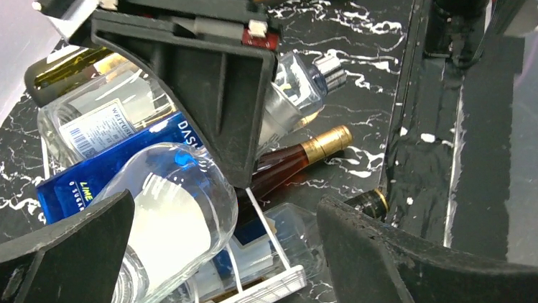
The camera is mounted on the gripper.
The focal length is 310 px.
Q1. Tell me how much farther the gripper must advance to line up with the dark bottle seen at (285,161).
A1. 161 mm

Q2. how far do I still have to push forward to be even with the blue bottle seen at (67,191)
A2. 79 mm

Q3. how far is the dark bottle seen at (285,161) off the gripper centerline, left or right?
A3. 72 mm to the right

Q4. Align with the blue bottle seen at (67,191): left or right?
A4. left

